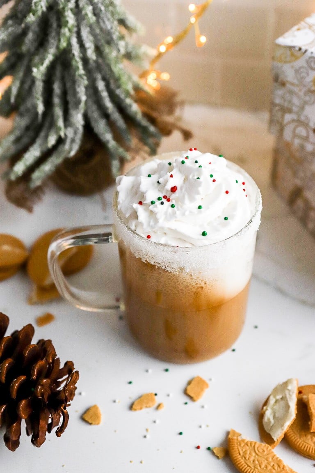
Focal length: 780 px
* **the sugar-frosted rim measured length:** 8.3 centimeters
* **longest side of the whipped cream swirl:** 7.2 centimeters
* **width of the tan cookie piece seen at <279, 411>:** 1.9 centimeters
* **true width of the clear glass mug handle:** 4.3 centimeters
* **the sugar-frosted rim or the clear glass mug handle in front:** the sugar-frosted rim
